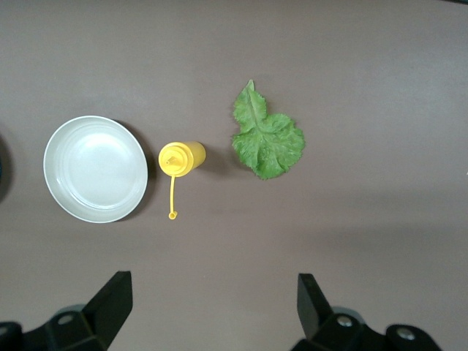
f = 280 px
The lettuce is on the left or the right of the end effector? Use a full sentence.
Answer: To center on the lettuce, the arm must translate right.
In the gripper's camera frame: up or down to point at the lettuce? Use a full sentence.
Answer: In the gripper's camera frame, the direction toward the lettuce is up.
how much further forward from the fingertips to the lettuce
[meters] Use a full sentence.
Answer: For the fingertips to be even with the lettuce, the arm must advance 0.346 meters.
